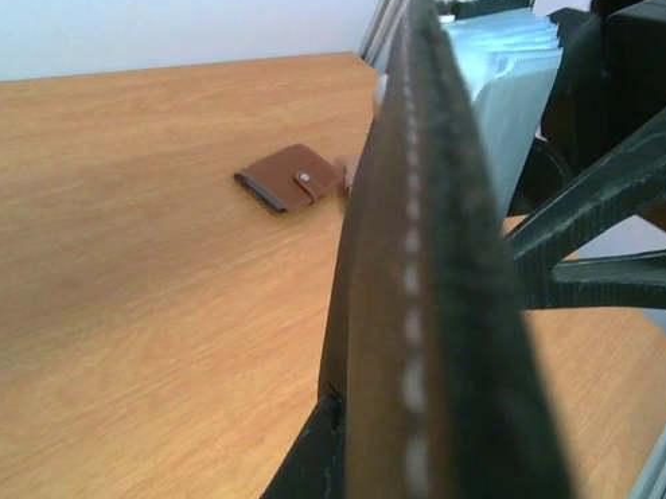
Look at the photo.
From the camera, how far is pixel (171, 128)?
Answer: ~60.2 cm.
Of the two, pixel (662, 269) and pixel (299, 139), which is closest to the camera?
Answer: Pixel (662, 269).
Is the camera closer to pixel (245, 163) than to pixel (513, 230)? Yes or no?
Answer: No.
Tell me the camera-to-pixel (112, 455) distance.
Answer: ~36.1 cm.
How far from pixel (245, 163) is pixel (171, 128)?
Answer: ~9.2 cm.
